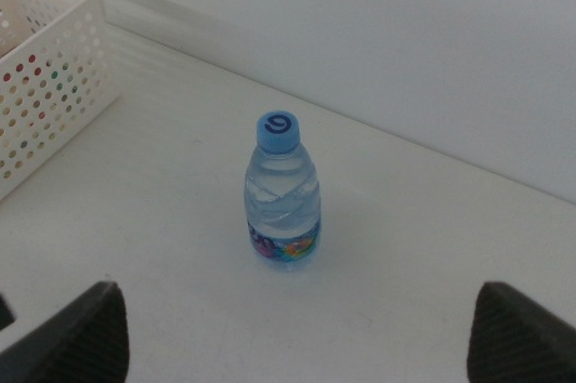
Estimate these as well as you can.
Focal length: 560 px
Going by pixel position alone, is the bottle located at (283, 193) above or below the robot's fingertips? Above.
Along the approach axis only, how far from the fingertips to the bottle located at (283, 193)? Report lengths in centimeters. 30.9
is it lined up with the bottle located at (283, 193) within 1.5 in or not No.
